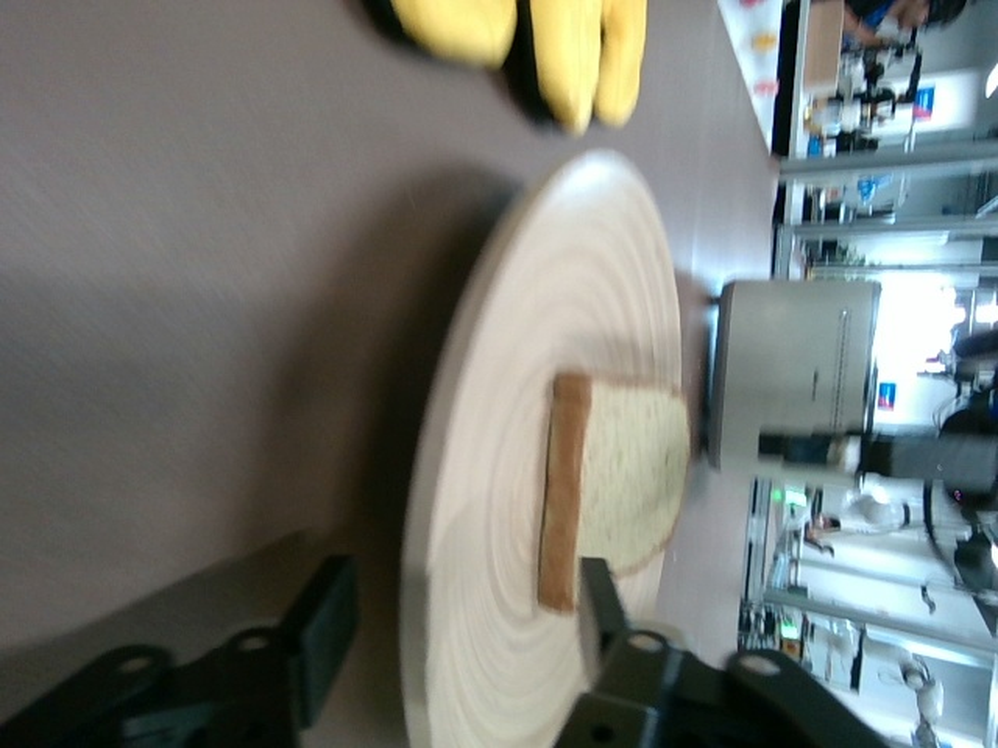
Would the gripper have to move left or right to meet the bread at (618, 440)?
My answer: right.
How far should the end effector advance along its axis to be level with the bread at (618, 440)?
Close to 160 millimeters.
